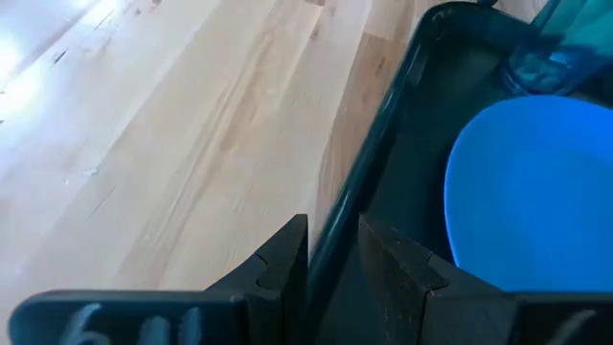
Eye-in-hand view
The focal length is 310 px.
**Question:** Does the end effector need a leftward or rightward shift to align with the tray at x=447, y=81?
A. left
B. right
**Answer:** B

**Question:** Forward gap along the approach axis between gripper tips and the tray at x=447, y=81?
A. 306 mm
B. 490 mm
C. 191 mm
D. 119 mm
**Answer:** C

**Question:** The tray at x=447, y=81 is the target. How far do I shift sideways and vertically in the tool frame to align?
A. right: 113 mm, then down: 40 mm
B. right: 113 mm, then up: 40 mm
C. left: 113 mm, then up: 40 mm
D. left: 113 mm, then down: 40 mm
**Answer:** B

